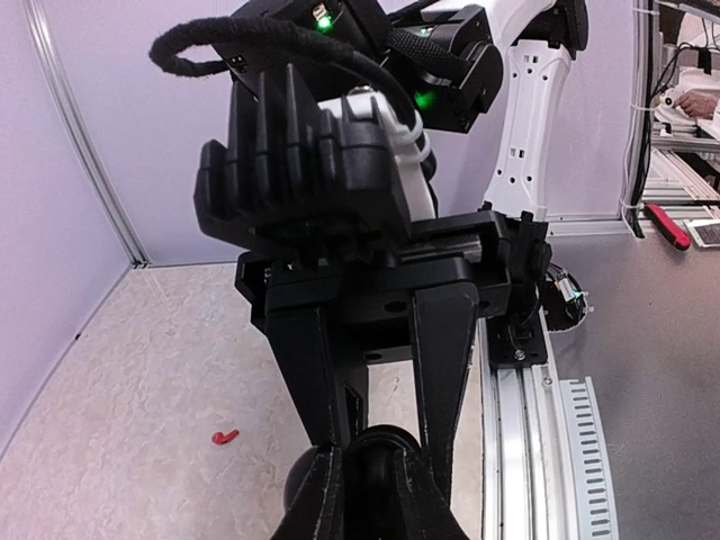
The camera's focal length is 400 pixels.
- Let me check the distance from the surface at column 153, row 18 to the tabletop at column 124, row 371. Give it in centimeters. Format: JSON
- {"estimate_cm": 57.7}
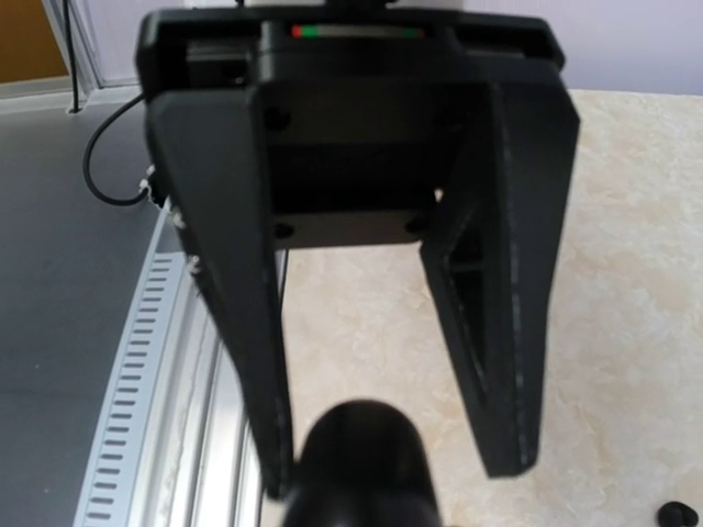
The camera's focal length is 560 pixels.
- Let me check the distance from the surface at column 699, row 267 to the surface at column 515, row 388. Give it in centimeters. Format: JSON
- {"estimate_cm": 46.3}
